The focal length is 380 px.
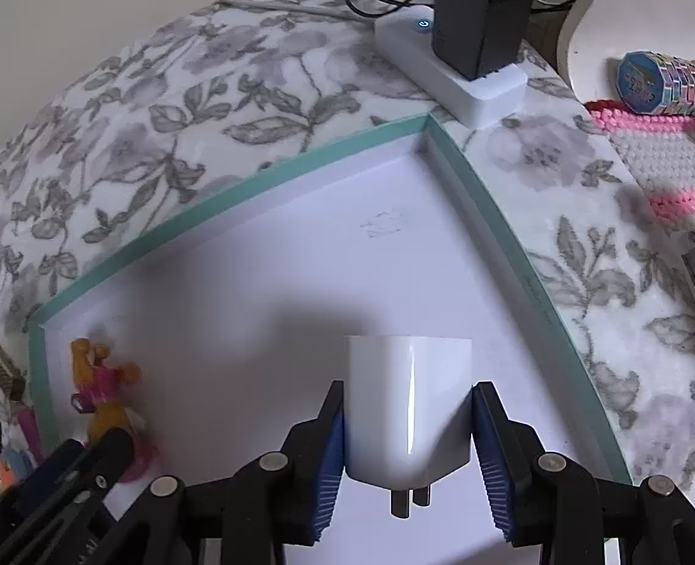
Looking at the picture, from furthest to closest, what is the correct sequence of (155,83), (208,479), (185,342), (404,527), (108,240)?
(155,83)
(108,240)
(185,342)
(208,479)
(404,527)

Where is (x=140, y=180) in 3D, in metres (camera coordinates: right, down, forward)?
(-0.159, -0.076, 0.246)

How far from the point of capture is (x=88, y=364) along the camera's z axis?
0.174 meters

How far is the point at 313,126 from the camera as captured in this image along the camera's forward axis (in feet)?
0.772

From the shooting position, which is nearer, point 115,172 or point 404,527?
point 404,527

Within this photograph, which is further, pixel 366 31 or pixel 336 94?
pixel 366 31

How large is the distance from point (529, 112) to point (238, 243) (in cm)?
20.7

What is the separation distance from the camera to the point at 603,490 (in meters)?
0.061

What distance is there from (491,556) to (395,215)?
0.187 meters

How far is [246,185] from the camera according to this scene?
191mm

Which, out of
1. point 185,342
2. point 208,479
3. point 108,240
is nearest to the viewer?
point 208,479

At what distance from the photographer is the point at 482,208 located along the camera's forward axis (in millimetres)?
178

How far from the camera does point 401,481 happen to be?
8.8 centimetres

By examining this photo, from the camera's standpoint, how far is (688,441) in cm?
13.3

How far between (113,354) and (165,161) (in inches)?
5.51

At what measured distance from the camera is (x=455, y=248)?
0.627ft

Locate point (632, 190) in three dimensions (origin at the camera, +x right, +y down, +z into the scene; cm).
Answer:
(18.2, -6.3, 18.8)

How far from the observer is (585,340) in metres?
0.165

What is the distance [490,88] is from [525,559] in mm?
265

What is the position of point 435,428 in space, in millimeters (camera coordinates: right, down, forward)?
(23, 39, 93)

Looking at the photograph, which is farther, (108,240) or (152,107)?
(152,107)

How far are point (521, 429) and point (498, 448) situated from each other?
1.1 centimetres

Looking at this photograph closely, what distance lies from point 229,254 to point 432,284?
0.114 meters
